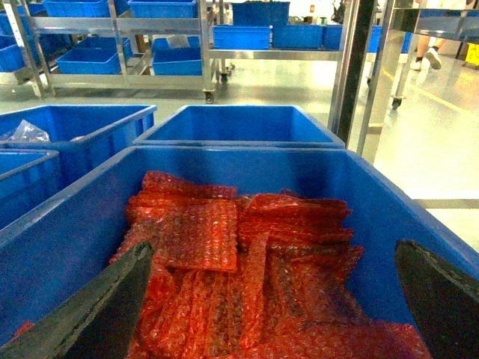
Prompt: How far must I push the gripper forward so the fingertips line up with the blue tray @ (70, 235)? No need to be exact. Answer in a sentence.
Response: In the gripper's forward direction, the gap from the tips to the blue tray @ (70, 235) measures 15 cm.

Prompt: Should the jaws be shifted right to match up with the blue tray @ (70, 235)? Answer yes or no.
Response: No

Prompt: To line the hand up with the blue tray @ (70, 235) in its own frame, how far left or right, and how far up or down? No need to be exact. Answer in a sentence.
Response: To line the gripper up with the blue tray @ (70, 235) in its own frame, it should move 18 cm to the left and 12 cm down.

